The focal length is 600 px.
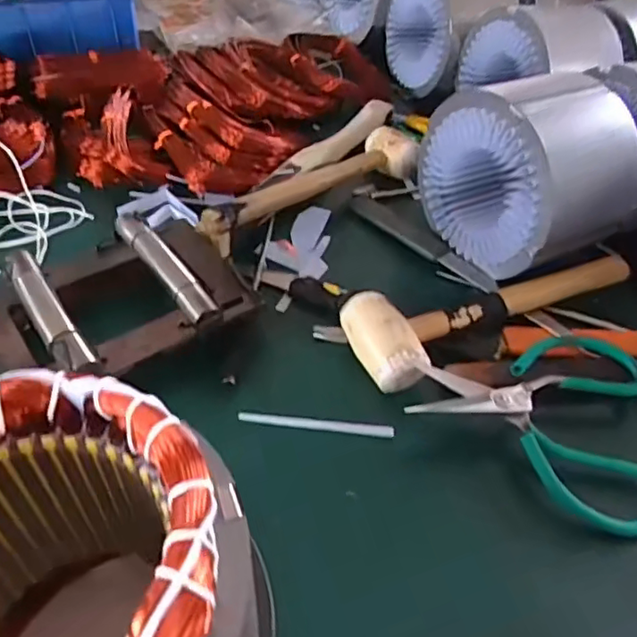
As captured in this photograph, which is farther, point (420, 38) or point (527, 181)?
point (420, 38)

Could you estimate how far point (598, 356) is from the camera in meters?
0.464

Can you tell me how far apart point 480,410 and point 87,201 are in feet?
1.445

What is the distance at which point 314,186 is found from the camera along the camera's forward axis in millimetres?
595

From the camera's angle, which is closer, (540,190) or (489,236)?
(540,190)

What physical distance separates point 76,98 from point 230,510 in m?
0.611

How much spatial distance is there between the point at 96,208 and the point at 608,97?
48.1cm

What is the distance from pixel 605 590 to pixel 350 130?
51.0 centimetres

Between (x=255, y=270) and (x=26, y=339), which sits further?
(x=255, y=270)

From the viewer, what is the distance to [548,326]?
0.494m

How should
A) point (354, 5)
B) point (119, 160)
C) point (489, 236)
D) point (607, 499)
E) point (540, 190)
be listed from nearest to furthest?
point (607, 499) < point (540, 190) < point (489, 236) < point (119, 160) < point (354, 5)

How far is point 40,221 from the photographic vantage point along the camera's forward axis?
22.09 inches

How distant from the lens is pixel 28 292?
444 millimetres

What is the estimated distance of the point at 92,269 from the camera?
49.4 centimetres

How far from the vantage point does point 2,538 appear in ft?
0.905

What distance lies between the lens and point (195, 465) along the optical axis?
20.8cm

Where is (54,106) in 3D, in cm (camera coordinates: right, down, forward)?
(-30.2, -24.3, 68.0)

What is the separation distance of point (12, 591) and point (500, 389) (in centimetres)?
32.2

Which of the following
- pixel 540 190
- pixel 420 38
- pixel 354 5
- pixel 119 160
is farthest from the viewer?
pixel 354 5

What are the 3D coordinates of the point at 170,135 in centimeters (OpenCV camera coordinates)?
(-15.4, -19.0, 61.8)

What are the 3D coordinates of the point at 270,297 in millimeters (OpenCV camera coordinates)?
(-42, -19, 522)

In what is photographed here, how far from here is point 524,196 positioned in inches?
18.14

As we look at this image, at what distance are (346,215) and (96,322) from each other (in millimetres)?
273
